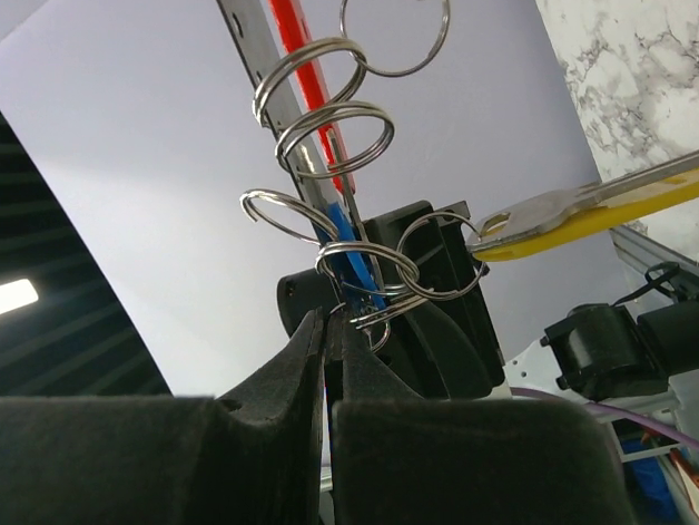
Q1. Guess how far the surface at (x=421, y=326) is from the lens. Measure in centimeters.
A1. I'd say 18.5 centimeters.

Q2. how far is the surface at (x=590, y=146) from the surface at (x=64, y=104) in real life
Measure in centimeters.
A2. approx 90.9 centimeters

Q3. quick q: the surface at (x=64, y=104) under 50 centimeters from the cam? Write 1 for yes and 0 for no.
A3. 0

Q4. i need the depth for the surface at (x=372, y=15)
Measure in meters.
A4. Somewhere near 0.655 meters.

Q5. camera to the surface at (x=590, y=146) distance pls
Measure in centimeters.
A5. Looks like 59.6 centimeters.

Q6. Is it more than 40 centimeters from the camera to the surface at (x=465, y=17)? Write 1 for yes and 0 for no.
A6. 1

